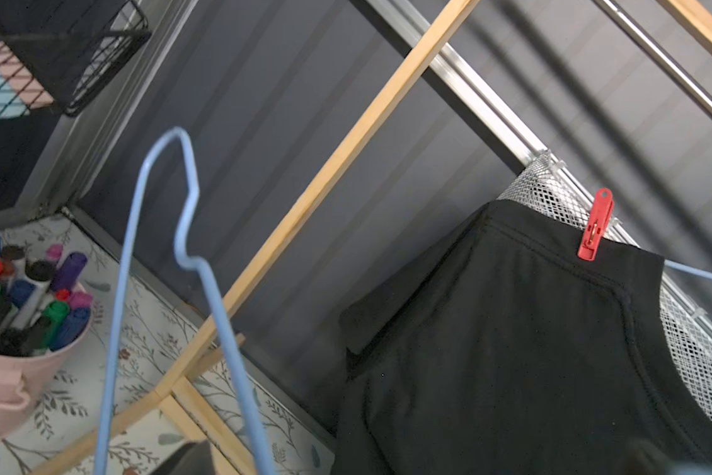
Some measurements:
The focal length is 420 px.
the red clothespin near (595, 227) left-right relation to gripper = right
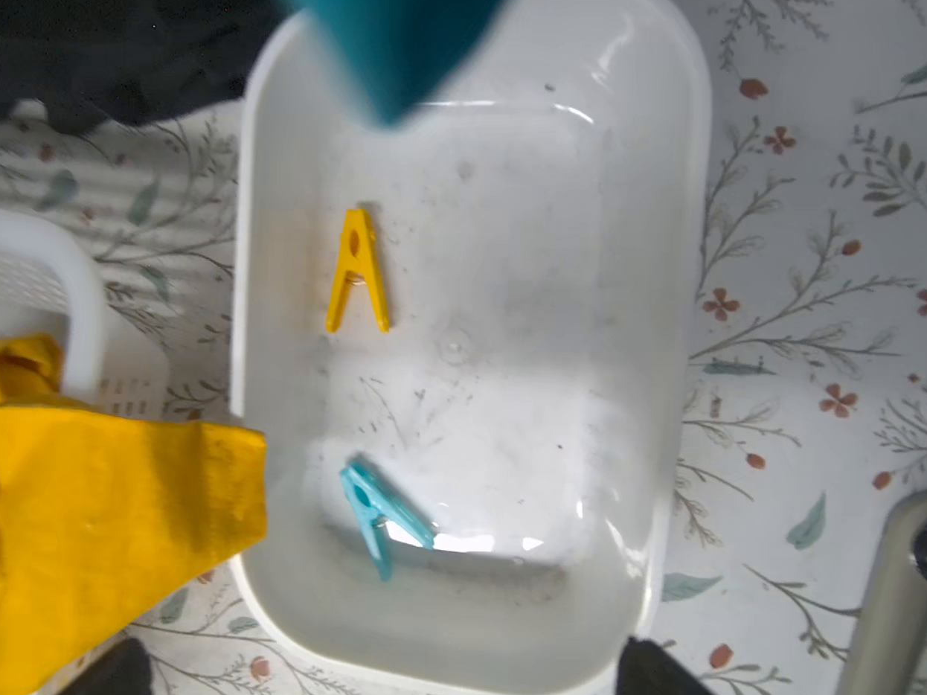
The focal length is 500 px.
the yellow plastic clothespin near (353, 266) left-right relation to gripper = left
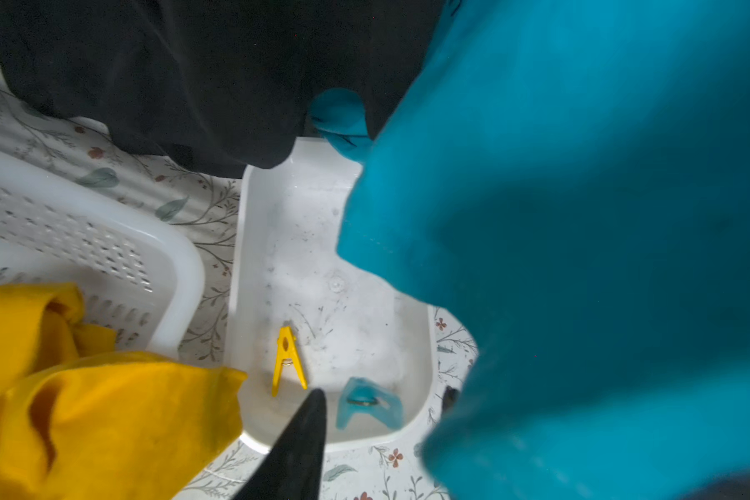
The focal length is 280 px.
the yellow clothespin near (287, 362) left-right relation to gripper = left
